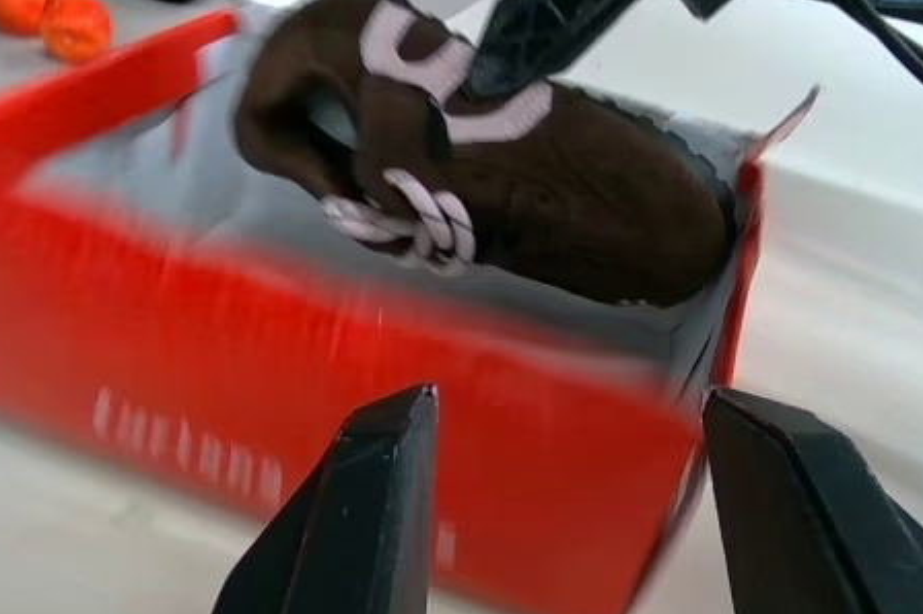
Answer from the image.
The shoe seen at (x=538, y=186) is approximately 5.1 centimeters in width.
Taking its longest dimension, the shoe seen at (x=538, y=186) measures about 12.8 centimeters.
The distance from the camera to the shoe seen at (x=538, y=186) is 20.0 centimeters.
